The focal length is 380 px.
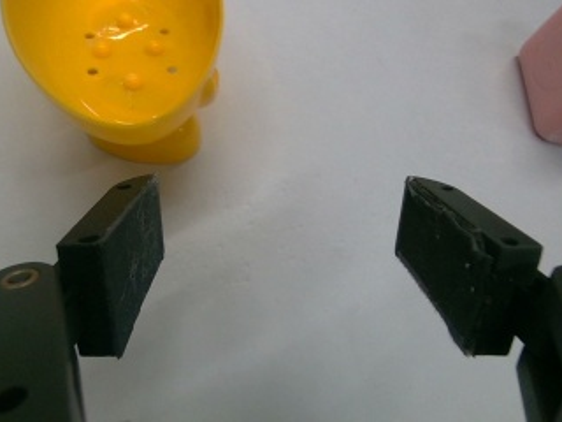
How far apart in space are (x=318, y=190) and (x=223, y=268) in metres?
0.057

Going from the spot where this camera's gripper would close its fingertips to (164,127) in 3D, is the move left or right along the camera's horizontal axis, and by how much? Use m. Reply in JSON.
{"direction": "left", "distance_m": 0.036}

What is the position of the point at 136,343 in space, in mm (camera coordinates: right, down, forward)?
(-52, 48, 133)

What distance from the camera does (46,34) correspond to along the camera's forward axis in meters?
0.137

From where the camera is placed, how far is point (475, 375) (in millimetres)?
155

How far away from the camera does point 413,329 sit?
0.158 meters

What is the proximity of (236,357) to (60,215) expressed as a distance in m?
0.089

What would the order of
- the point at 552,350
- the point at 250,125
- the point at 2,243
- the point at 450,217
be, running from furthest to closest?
the point at 250,125, the point at 2,243, the point at 450,217, the point at 552,350

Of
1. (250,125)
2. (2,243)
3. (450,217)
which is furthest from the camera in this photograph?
(250,125)

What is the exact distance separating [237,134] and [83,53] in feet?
0.242

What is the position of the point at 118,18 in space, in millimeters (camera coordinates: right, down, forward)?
(-72, -85, 164)

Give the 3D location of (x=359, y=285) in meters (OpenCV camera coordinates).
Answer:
(0.032, 0.031, 0.161)

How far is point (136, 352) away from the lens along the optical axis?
0.433ft

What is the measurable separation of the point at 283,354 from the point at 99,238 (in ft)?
0.303

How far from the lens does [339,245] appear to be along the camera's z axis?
0.168m

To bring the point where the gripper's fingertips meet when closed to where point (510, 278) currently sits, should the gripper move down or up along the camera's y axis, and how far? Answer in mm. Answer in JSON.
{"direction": "down", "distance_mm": 18}

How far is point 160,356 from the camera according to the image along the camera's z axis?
0.437 feet

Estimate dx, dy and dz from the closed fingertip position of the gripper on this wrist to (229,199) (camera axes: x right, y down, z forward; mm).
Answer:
(-20, 0, 58)

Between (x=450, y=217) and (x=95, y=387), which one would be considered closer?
(x=450, y=217)

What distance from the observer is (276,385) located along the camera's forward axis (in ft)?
0.451

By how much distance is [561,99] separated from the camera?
212 mm

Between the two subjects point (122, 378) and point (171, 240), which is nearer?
point (122, 378)

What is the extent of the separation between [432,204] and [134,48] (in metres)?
0.138

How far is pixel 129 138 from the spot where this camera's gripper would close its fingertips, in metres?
0.051

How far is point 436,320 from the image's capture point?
16.2 centimetres

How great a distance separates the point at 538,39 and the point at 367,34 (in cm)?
10.2

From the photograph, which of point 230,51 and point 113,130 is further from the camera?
point 230,51
